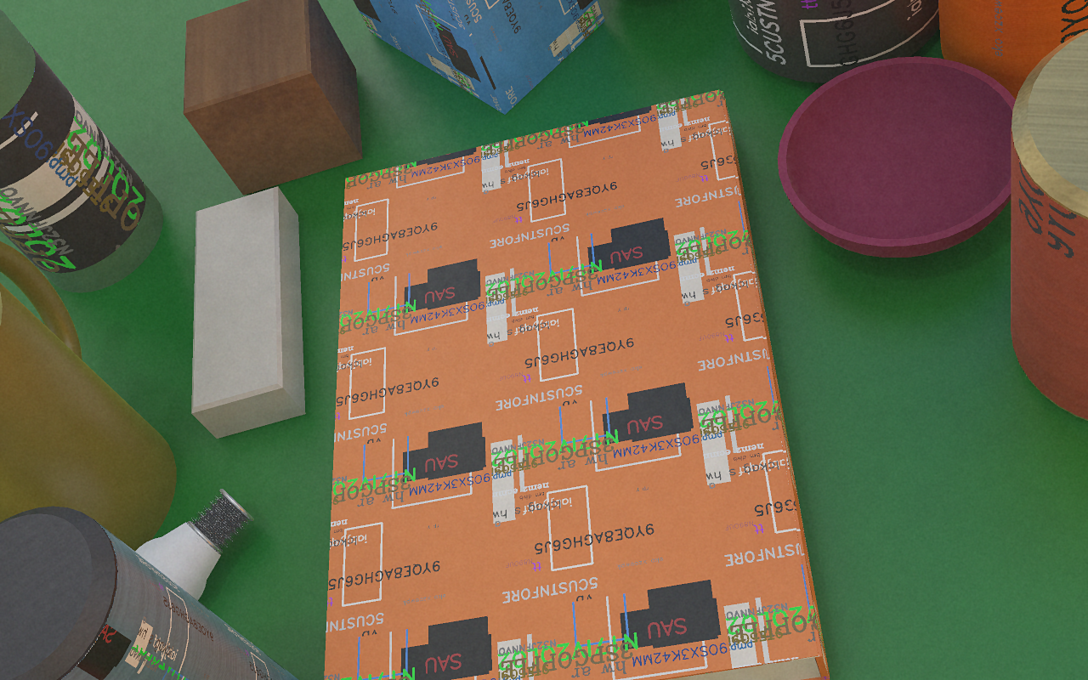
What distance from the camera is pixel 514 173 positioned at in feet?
1.690

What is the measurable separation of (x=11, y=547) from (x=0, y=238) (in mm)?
311

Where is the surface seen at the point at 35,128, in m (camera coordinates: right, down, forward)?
(-0.194, -0.081, 0.515)

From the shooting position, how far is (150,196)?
58.7cm

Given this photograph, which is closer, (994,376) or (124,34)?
(994,376)

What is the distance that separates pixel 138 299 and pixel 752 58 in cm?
27.3

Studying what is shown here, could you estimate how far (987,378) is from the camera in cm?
44.1

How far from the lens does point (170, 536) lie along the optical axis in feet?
1.540

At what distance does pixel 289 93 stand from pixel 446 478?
0.606 ft

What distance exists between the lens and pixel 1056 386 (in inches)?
16.37

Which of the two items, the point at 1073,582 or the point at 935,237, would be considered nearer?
the point at 1073,582

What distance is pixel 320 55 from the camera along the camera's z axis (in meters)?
0.555

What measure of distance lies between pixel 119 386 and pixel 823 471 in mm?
285

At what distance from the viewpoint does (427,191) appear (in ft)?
1.715

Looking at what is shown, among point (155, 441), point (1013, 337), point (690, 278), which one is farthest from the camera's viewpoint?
point (155, 441)

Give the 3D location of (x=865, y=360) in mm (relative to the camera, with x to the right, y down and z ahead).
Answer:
(109, 7, 457)

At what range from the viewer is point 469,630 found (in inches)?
16.43
